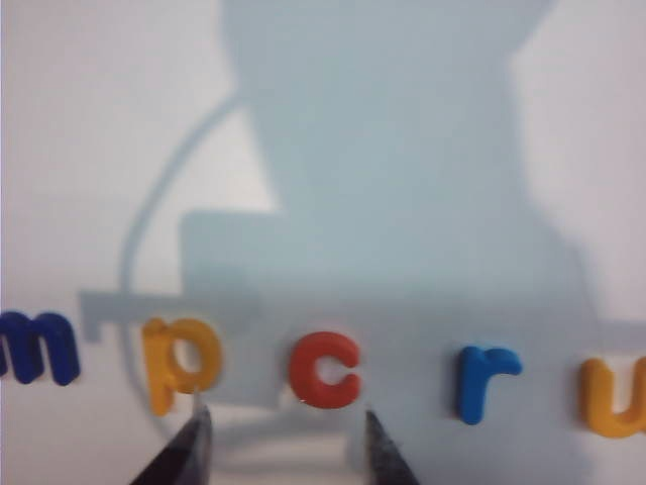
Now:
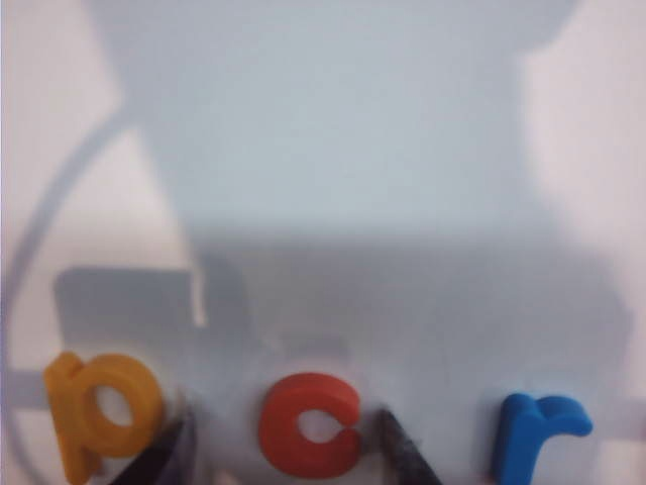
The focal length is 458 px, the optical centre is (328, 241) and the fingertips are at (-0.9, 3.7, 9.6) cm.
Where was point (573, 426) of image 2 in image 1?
[509, 368]
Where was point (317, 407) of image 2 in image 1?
[329, 354]
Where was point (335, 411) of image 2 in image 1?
[342, 357]
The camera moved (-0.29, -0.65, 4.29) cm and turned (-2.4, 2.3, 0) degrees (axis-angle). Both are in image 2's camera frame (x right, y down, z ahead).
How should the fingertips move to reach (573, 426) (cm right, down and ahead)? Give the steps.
Match in image 1: (509, 368)
Lens distortion: small
Corrected for the turn = (509, 368) rotated by (2.4, -2.3, 0) degrees = (486, 346)
Shift in x = 486 − 573 = -87 px
Pixels from centre = 486 − 328 = 158 px
Depth = (focal length × move right − pixels from centre × move ahead) ÷ shift = (458 × (-0.29) − 158 × 4.29) ÷ (-87) = (-132.82 − 677.82) ÷ (-87) = -810.64 ÷ (-87) = 9.3 cm
Right of the camera = (x − centre x) × depth ÷ focal length = (573 − 328) × 9.3 ÷ 458 = 5.0 cm
Down from the camera = (y − centre y) × depth ÷ focal length = (426 − 241) × 9.3 ÷ 458 = 3.8 cm
From the fingertips = (right, down, depth) − fingertips = (5.0, 3.8, 9.3) − (-0.9, 3.7, 9.6) = (5.9, 0.1, -0.3) cm
Would the fingertips close on that exact spot? no
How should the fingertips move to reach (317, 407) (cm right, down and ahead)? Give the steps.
Match in image 1: (329, 354)
Lens distortion: small
Corrected for the turn = (329, 354) rotated by (2.4, -2.3, 0) degrees = (311, 334)
Shift in y = 334 − 407 = -73 px
Pixels from centre = 334 − 241 = 93 px
Depth = (focal length × move down − pixels from centre × move ahead) ÷ shift = (458 × (-0.65) − 93 × 4.29) ÷ (-73) = (-297.7 − 398.97) ÷ (-73) = -696.67 ÷ (-73) = 9.5 cm
Right of the camera = (x − centre x) × depth ÷ focal length = (317 − 328) × 9.5 ÷ 458 = -0.2 cm
Down from the camera = (y − centre y) × depth ÷ focal length = (407 − 241) × 9.5 ÷ 458 = 3.4 cm
From the fingertips = (right, down, depth) − fingertips = (-0.2, 3.4, 9.5) − (-0.9, 3.7, 9.6) = (0.7, -0.3, -0.1) cm
Would the fingertips close on that exact spot? yes
